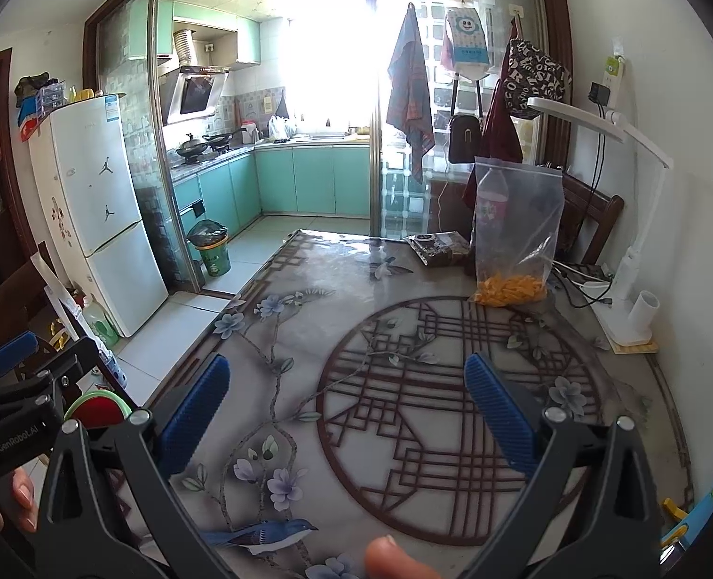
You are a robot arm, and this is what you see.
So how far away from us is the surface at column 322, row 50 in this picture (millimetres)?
Approx. 2212 millimetres.
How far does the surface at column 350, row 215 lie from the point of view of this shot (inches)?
Approx. 107.7 inches.
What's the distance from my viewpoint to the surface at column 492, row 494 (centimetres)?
Approx. 23.7 centimetres.
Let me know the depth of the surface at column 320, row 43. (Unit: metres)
Approx. 2.171 metres.
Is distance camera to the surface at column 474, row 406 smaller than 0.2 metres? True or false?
False.
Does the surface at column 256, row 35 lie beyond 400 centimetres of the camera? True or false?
False.
